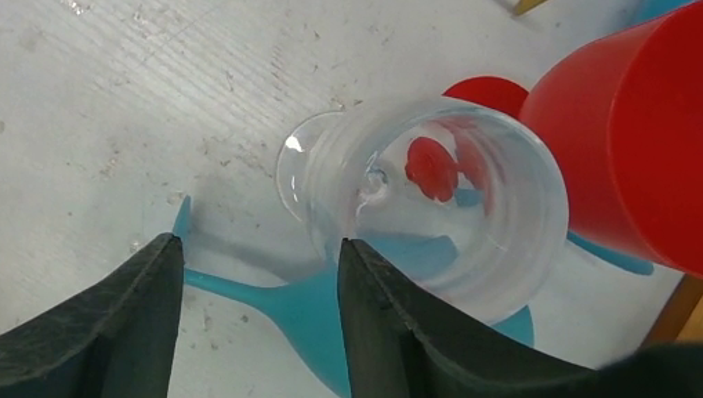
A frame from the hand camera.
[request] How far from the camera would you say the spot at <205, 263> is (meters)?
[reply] Approximately 0.321 m.
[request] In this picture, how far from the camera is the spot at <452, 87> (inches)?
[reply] Approximately 13.3 in.
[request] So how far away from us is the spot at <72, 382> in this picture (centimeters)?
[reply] Approximately 6.2 cm.
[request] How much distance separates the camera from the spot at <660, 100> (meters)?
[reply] Approximately 0.182 m.
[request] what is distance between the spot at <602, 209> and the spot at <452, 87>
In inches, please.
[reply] Approximately 6.4 in.
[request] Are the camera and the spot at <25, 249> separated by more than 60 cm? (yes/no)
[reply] No.
